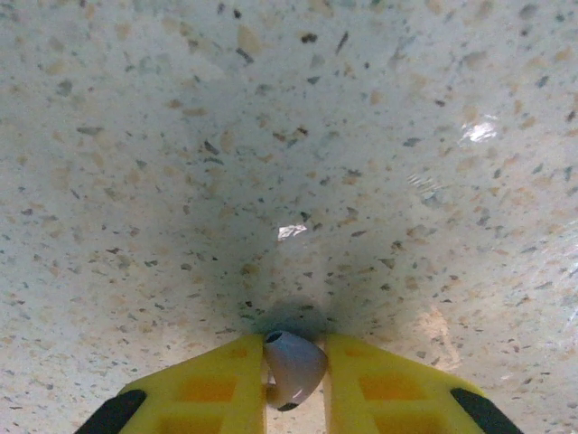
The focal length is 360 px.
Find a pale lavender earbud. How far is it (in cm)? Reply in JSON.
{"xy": [293, 369], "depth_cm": 7.9}
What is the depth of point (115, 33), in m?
0.053
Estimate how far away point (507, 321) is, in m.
0.086
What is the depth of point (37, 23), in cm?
5.2
